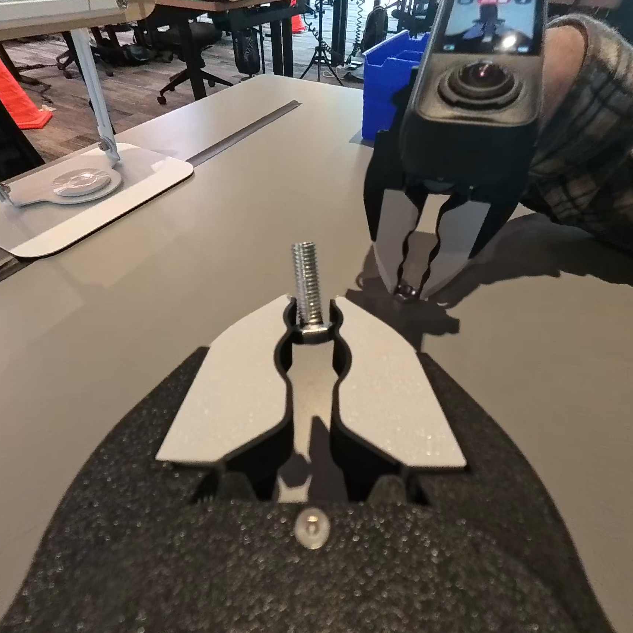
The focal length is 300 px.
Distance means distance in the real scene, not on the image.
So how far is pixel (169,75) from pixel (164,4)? Straight line: 1670 mm.
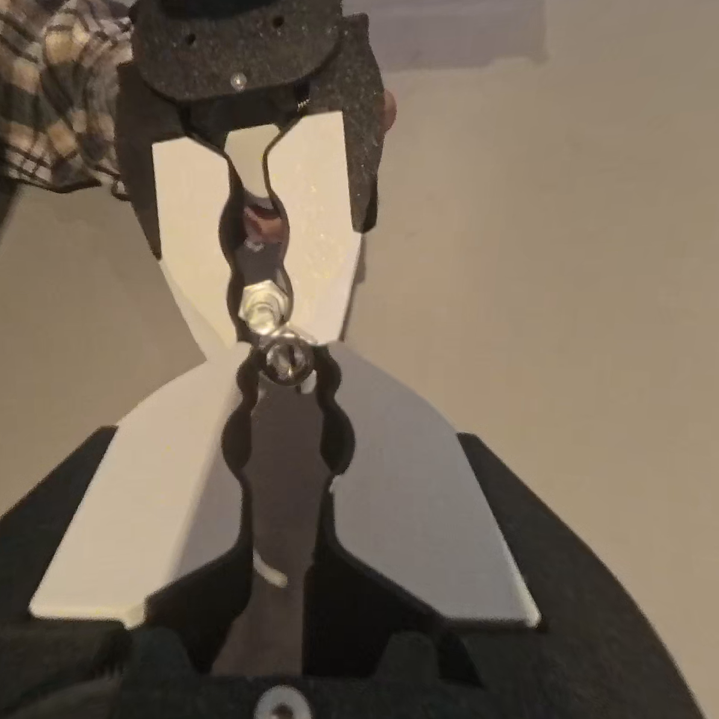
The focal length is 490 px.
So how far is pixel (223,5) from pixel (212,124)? Straight line: 37 mm.
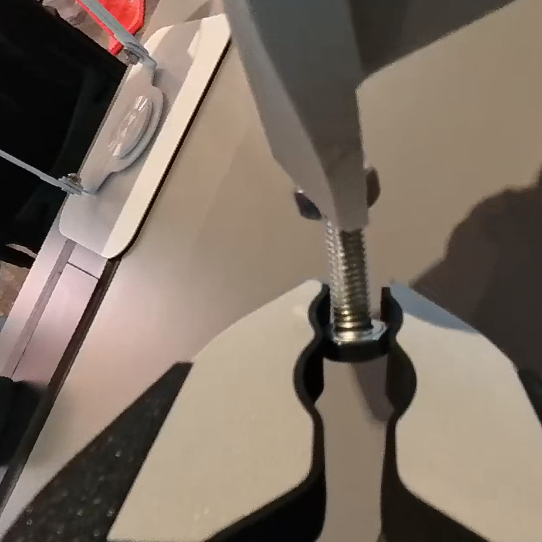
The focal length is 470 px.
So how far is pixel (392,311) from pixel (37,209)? Straight line: 1232 mm.
